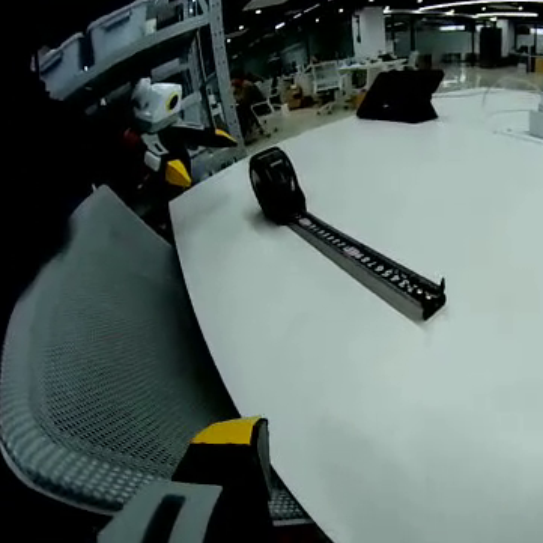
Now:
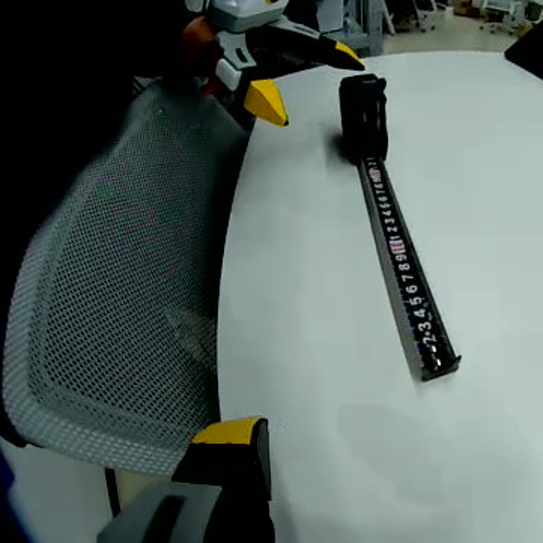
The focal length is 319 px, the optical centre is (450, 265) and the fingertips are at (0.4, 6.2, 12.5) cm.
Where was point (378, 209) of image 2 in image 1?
[321, 240]
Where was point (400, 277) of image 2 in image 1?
[367, 266]
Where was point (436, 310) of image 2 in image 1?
[409, 270]
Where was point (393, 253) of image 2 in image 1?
[351, 256]
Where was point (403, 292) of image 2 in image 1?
[376, 272]
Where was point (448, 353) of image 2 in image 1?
[433, 289]
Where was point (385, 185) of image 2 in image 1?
[318, 223]
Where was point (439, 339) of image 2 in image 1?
[421, 284]
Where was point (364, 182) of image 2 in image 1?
[299, 231]
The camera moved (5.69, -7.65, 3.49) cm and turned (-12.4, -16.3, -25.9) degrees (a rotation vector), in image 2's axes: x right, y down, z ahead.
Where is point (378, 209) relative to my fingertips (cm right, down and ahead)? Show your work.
Same point in image 1: (321, 240)
Lens distortion: small
Corrected for the turn = (321, 240) rotated by (12.4, 16.3, 25.9) degrees = (450, 140)
Shift in x = 450 - 378 = 72 px
Pixels from centre = 450 - 450 = 0 px
Depth = (focal length * move right - pixels from centre * move ahead) / shift = (319 * 5.69 - 0 * 3.49) / 72 = (1815.11 - 0) / 72 = 1815.11 / 72 = 25.2 cm
Right of the camera: about -5.9 cm
Down from the camera: about -4.6 cm
From the fingertips = (right, down, depth) - fingertips = (-5.9, -4.6, 25.2) - (0.4, 6.2, 12.5) = (-6.3, -10.8, 12.7) cm
Between the fingers? no
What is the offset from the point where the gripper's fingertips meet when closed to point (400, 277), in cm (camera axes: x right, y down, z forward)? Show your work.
Same point in image 1: (367, 266)
Lens distortion: small
Corrected for the turn = (367, 266) rotated by (12.4, 16.3, 25.9) degrees = (479, 182)
Shift in y = 182 - 277 = -95 px
Pixels from centre = 182 - 265 = -83 px
Depth = (focal length * move down - pixels from centre * move ahead) / shift = (319 * (-7.65) - (-83) * 3.49) / (-95) = (-2440.35 - (-289.67)) / (-95) = -2150.68 / (-95) = 22.6 cm
Right of the camera = (x - centre x) * depth / focal length = (400 - 450) * 22.6 / 319 = -3.5 cm
Down from the camera = (y - centre y) * depth / focal length = (277 - 265) * 22.6 / 319 = 0.9 cm
From the fingertips = (right, down, depth) - fingertips = (-3.5, 0.9, 22.6) - (0.4, 6.2, 12.5) = (-3.9, -5.3, 10.1) cm
Between the fingers? no
